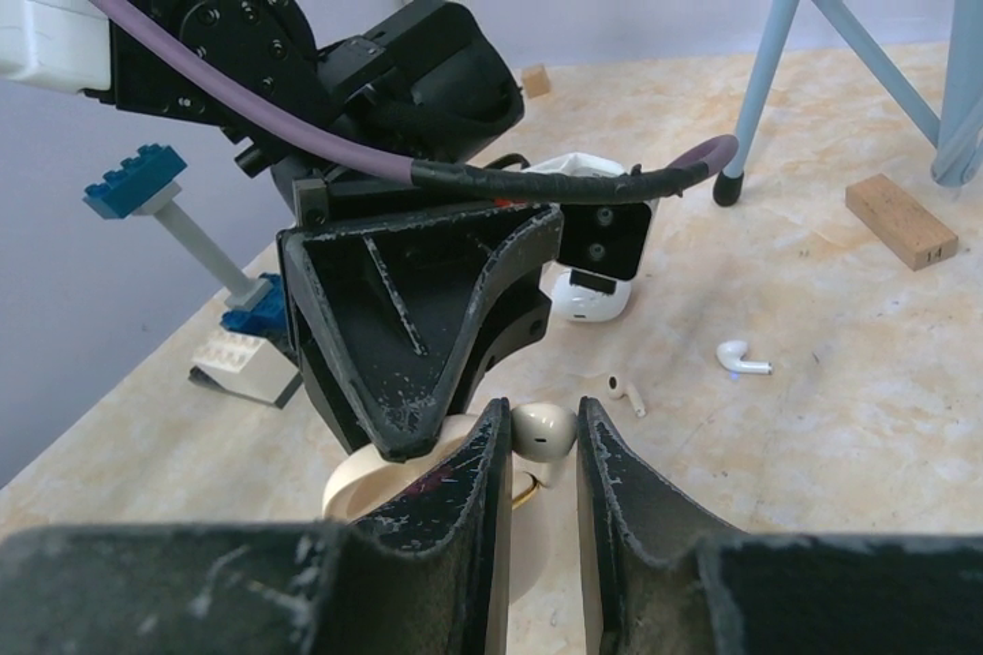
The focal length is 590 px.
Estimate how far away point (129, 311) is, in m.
0.609
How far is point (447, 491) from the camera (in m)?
0.088
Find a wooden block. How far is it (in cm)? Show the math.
Pixel: (900, 221)
Opposite edges: (883, 241), (916, 202)
Span in the image = √((916 − 883)² + (241 − 202)²) = 51 px
Physical span ≈ 3.1 cm
Distance from the camera = focal length × physical span ÷ span in the image = 590 × 3.1 ÷ 51 = 35.9 cm
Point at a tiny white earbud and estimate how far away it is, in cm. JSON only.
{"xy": [732, 348], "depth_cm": 33.2}
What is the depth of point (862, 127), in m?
0.439
